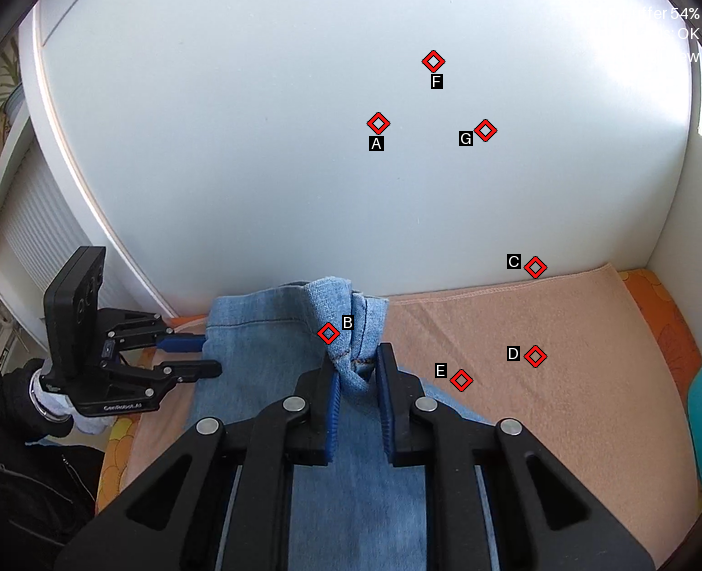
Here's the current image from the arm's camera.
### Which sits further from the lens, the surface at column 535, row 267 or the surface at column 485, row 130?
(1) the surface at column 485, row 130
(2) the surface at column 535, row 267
(2)

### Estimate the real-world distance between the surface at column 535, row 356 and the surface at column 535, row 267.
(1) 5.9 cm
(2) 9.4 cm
(2)

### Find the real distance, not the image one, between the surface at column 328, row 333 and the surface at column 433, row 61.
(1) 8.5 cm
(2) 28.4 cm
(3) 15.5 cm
(3)

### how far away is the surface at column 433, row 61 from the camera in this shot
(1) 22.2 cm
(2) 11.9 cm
(2)

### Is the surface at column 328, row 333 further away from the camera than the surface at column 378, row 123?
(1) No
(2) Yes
(1)

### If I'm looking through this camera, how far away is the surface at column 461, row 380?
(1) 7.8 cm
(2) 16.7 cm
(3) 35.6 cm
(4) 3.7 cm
(2)

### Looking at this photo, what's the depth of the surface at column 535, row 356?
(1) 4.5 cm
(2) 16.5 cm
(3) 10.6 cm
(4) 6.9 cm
(2)

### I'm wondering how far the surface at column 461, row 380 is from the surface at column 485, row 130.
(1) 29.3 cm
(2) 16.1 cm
(2)

